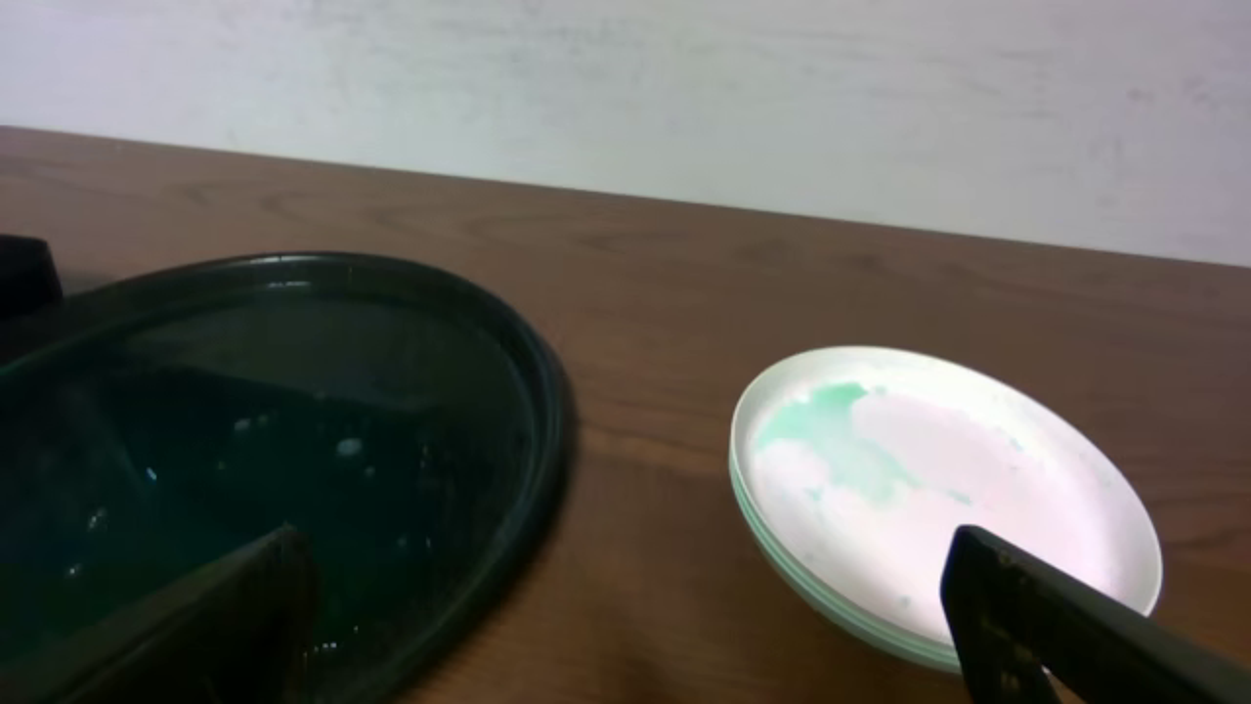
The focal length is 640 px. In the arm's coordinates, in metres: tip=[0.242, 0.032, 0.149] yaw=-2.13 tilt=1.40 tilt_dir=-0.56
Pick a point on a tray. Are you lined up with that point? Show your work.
Tray: pixel (294, 450)
Where the gripper would land if it went straight down: below the picture
Gap right in the picture ≈ -0.168 m
Gap up in the picture ≈ 0.178 m
Picture right, in the arm's axes = (cos(yaw), sin(yaw)) = (cos(-2.13), sin(-2.13)) = (-0.531, -0.848)
Picture up, in the arm's axes = (-sin(yaw), cos(yaw)) = (0.848, -0.531)
Move = gap right * picture right + gap up * picture up = -0.168 * (-0.531, -0.848) + 0.178 * (0.848, -0.531) = (0.240, 0.048) m
Target = tip + move = (0.242, 0.032) + (0.240, 0.048) = (0.482, 0.080) m
Length of the move = sqrt(0.240^2 + 0.048^2) = 0.245 m
Lined up (within 0.02 m)? 0.245 >= 0.02, so no
